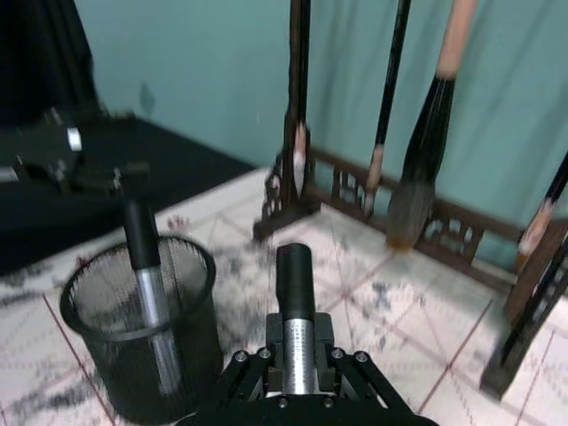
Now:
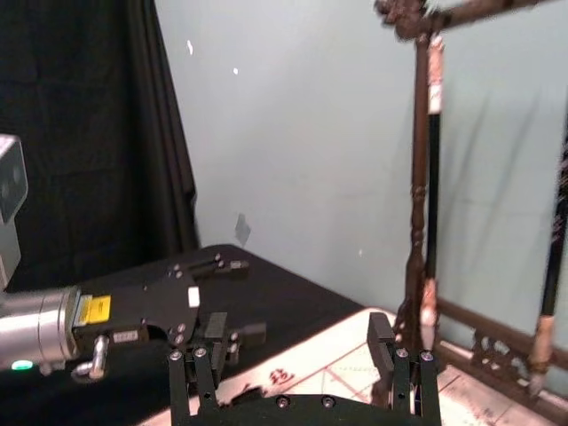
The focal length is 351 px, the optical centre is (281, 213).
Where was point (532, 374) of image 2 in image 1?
[367, 194]
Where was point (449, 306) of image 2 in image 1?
[316, 150]
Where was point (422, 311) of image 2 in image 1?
[294, 155]
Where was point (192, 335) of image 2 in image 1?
[74, 172]
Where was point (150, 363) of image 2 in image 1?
[47, 218]
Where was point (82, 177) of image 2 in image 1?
out of view
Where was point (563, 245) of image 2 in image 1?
[393, 82]
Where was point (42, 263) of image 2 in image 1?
out of view
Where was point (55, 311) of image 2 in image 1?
out of view
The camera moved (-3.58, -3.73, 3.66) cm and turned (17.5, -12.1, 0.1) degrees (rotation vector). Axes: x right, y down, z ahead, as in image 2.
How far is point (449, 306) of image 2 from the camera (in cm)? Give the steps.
Same point in image 1: (316, 150)
Lens distortion: small
Corrected for the turn = (316, 150) rotated by (-17.5, 12.1, -0.1) degrees = (394, 258)
Parallax in x = 394 - 449 = -55 px
Pixels from centre = 394 - 281 = 113 px
Depth = (focal length * move right - pixels from centre * move ahead) / parallax = (351 * (-3.58) - 113 * 3.66) / (-55) = (-1256.58 - 413.58) / (-55) = -1670.16 / (-55) = 30.4 cm
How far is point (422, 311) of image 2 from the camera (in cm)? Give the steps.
Same point in image 1: (294, 155)
Lens distortion: small
Corrected for the turn = (294, 155) rotated by (-17.5, 12.1, -0.1) degrees = (370, 263)
Parallax in x = 370 - 422 = -52 px
Pixels from centre = 370 - 281 = 89 px
Depth = (focal length * move right - pixels from centre * move ahead) / parallax = (351 * (-3.58) - 89 * 3.66) / (-52) = (-1256.58 - 325.74) / (-52) = -1582.32 / (-52) = 30.4 cm
